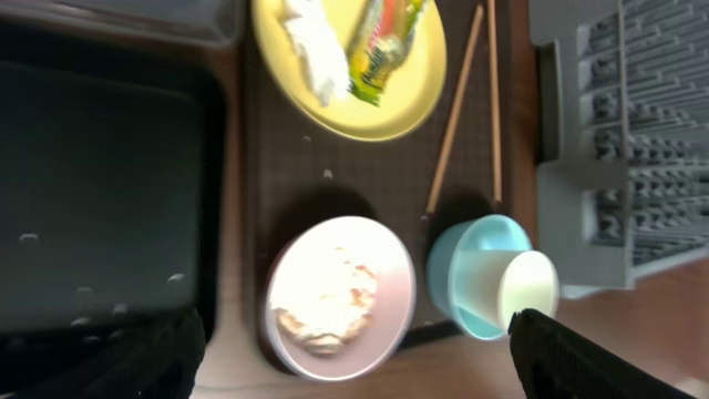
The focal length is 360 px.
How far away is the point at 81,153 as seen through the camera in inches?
8.68

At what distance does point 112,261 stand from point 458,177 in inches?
12.31

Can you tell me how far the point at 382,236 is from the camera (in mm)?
289

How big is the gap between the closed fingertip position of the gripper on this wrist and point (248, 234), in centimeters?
19.5

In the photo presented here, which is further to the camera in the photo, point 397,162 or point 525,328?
point 397,162

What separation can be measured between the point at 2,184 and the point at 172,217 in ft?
0.29

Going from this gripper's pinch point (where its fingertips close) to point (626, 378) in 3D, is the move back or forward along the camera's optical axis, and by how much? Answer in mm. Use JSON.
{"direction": "back", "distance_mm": 35}

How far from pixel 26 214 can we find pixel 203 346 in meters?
0.19

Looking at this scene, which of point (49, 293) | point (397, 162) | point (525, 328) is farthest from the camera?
point (397, 162)

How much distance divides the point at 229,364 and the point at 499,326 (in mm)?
217

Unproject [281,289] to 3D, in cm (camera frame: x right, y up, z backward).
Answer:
(-5.7, -6.7, -27.0)

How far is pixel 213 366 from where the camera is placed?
26.1 cm

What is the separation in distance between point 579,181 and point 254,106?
36.8 cm

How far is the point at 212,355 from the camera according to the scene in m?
0.26

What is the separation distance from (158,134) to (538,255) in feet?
1.03

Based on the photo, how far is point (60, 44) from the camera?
0.640 feet

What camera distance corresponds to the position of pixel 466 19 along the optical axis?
39.1 centimetres

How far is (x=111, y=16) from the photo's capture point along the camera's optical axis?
0.740 ft

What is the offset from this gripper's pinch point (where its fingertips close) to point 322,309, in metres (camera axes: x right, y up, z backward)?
(-0.027, -0.055, -0.196)

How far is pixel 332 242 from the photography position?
0.29 metres

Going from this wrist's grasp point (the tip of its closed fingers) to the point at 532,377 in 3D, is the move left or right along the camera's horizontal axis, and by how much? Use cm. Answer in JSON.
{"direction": "right", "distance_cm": 4.1}

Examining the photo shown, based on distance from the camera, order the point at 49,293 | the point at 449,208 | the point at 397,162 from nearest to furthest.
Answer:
1. the point at 49,293
2. the point at 397,162
3. the point at 449,208

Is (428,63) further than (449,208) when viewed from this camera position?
No

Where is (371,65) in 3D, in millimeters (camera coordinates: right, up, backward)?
(13, 120, -322)

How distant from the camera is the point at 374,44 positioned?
32.7 cm

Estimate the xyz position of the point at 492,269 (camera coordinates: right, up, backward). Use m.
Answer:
(0.116, -0.060, -0.308)
